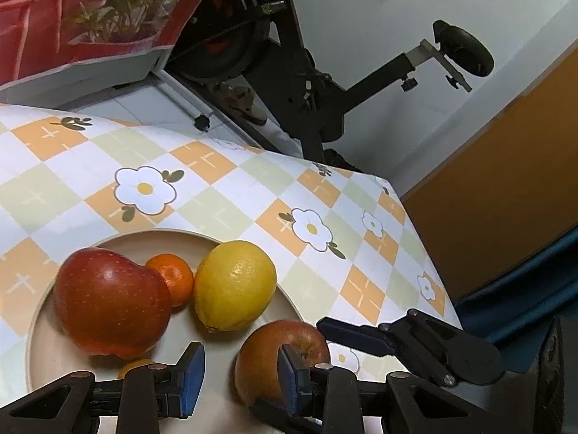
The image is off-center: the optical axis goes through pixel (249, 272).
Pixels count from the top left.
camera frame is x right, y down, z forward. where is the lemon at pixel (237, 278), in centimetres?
(-0.1, 0.6, 21.8)
